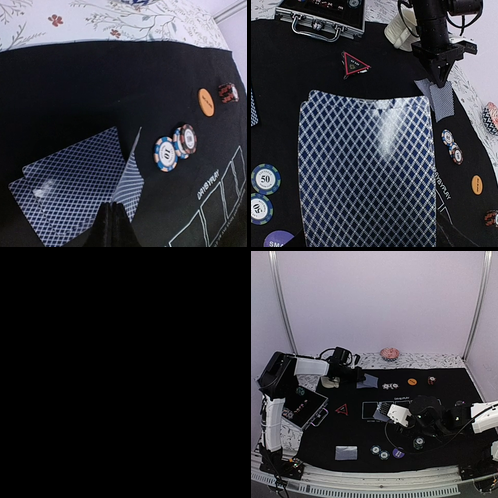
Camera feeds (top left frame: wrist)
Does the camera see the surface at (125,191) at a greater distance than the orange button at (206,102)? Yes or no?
No.
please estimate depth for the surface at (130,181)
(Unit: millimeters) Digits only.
154
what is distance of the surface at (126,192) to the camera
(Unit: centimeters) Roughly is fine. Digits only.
14
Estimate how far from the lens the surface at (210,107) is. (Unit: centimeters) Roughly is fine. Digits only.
28
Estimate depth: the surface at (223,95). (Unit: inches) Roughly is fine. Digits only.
13
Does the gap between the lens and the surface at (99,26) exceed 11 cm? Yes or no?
Yes.
